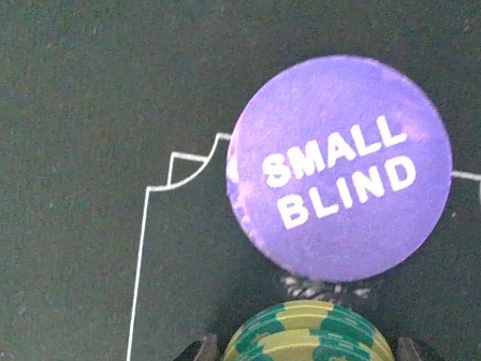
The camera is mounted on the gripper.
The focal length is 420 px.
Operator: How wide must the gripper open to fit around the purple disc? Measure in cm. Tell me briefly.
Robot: Around 4.7 cm across.
